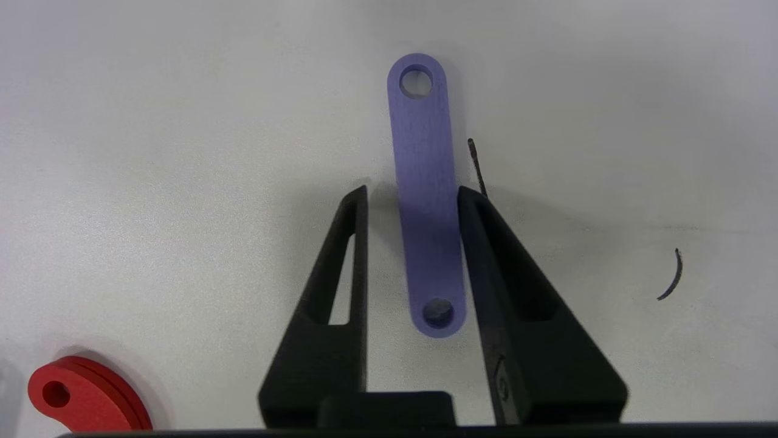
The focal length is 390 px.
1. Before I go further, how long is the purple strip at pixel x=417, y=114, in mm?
About 88 mm.
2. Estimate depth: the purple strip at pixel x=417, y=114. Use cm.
About 11.8 cm.
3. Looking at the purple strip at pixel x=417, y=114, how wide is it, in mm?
About 18 mm.
